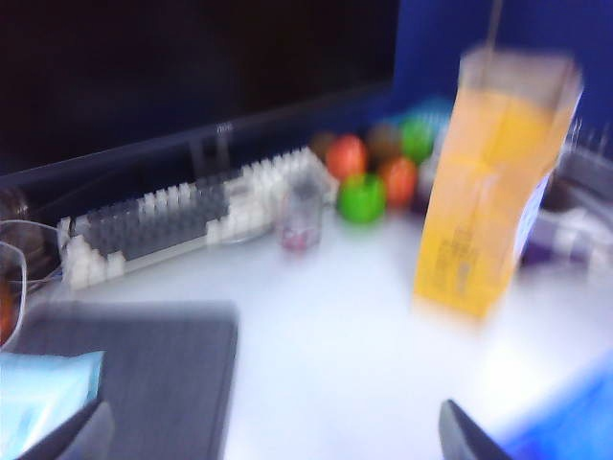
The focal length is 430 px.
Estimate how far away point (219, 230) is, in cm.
67.0
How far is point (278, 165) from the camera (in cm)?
77.4
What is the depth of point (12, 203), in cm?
59.3
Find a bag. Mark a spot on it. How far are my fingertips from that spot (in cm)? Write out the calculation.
Where the fingertips would meet: pixel (272, 405), depth ≈ 9.5 cm
Bag: pixel (488, 212), depth ≈ 47.0 cm
Ahead = object depth - fingertip depth = 47.0 - 9.5 = 37.5 cm
Right of the fingertips ≈ 19.7 cm
Down from the fingertips ≈ -5.8 cm
Straight-line distance = √(ahead² + right² + down²) = √(37.5² + 19.7² + (-5.8)²) = 42.8 cm
